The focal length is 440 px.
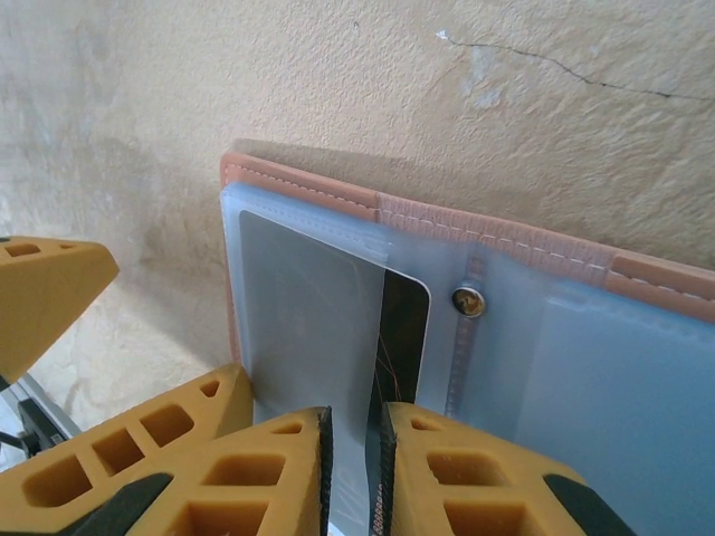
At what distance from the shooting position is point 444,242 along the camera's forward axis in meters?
0.085

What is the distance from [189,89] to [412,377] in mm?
108

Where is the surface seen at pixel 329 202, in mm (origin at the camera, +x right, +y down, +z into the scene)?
(-6, -15, 103)

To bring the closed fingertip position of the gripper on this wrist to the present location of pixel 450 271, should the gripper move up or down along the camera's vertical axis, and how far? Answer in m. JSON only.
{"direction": "up", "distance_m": 0.033}

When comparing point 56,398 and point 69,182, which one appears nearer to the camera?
point 69,182

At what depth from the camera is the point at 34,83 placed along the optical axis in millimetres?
211

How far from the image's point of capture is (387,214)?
0.094 metres

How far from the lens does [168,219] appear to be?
163 millimetres

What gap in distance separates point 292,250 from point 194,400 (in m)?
0.046

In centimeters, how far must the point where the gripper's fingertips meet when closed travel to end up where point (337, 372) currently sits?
1.6

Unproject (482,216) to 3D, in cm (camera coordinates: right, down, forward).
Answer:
(2.5, -1.0, 8.6)

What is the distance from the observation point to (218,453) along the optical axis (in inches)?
2.75

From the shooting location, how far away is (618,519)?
5.3 cm

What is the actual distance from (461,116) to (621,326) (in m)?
0.046

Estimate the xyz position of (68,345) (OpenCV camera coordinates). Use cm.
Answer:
(-18.7, 5.3, 28.6)

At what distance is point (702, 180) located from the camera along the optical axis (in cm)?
6.3

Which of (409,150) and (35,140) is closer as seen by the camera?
(409,150)

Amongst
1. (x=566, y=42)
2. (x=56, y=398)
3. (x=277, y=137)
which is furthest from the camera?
(x=56, y=398)

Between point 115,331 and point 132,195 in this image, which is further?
point 115,331

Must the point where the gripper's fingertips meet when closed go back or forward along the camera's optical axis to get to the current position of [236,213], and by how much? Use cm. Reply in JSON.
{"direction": "forward", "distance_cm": 1.9}

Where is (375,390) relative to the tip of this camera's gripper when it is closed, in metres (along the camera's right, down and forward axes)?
(0.004, -0.005, 0.009)

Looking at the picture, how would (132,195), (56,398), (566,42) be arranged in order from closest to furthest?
1. (566,42)
2. (132,195)
3. (56,398)

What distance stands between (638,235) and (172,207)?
0.470 feet

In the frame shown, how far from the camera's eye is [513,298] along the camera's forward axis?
3.09 inches

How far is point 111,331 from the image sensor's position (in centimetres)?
23.0

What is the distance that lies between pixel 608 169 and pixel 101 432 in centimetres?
11.6

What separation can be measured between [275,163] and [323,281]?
0.126 feet
